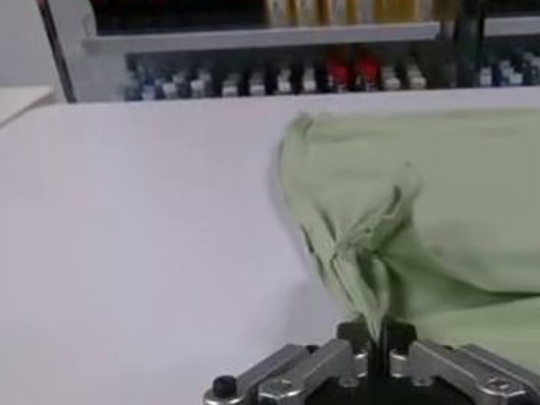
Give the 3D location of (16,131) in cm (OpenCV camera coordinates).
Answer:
(-23.3, -6.6, 51.0)

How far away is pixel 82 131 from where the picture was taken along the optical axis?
1.622ft

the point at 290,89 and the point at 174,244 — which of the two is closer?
the point at 174,244

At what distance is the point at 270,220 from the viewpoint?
1.047ft

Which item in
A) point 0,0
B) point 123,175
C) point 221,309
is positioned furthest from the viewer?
point 0,0

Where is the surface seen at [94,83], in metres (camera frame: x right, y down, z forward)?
(-0.438, -0.303, 1.366)

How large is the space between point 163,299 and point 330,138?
0.656 ft

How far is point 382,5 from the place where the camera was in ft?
4.047

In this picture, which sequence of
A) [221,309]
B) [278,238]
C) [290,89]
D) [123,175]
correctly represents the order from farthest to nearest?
[290,89] > [123,175] > [278,238] > [221,309]

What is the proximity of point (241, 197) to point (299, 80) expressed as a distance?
110.2 cm

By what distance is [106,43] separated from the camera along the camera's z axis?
4.186ft

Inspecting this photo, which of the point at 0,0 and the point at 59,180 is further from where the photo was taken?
the point at 0,0

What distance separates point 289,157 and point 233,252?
0.115 metres

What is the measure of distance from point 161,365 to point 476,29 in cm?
115.0

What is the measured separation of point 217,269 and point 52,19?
111.2cm

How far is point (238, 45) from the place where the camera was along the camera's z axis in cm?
126.0

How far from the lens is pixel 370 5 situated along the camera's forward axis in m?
1.222

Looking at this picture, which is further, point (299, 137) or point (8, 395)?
point (299, 137)

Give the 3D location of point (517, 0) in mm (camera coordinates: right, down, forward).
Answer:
(629, -514, 1197)

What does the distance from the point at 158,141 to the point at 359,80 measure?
3.186ft

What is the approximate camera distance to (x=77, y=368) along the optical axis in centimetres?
22.7

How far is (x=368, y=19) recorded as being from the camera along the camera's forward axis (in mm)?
1236

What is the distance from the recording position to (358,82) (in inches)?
52.14
